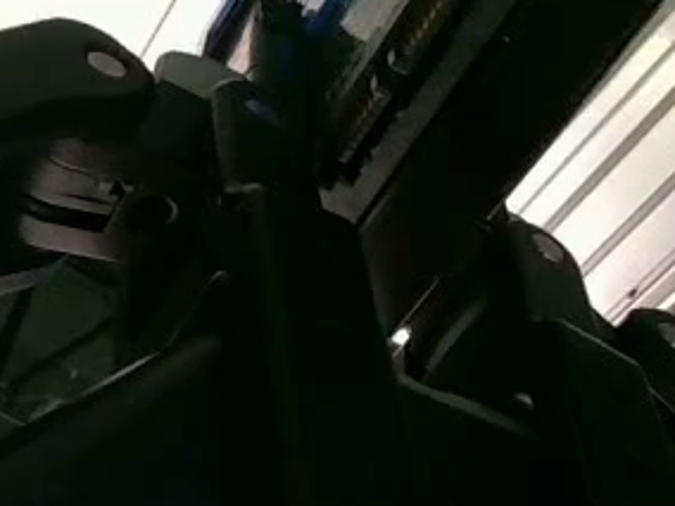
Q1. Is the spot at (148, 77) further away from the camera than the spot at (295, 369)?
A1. Yes.

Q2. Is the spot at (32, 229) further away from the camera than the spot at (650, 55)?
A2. No.

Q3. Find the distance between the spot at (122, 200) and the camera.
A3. About 4 inches from the camera.

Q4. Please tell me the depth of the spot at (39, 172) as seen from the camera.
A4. Roughly 4 inches.

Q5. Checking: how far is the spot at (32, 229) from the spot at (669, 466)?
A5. roughly 3 inches

